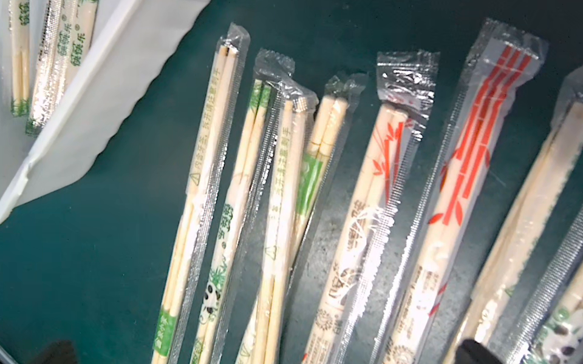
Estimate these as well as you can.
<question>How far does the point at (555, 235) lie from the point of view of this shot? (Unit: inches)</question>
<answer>Roughly 6.3 in</answer>
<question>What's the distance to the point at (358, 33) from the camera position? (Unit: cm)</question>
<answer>Roughly 17.0 cm</answer>
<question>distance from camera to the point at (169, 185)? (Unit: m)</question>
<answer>Roughly 0.226 m</answer>
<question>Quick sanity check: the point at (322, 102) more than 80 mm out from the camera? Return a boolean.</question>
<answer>True</answer>
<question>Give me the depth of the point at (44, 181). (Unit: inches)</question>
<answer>Roughly 8.1 in</answer>
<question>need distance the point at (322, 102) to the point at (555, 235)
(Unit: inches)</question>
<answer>Roughly 3.9 in</answer>
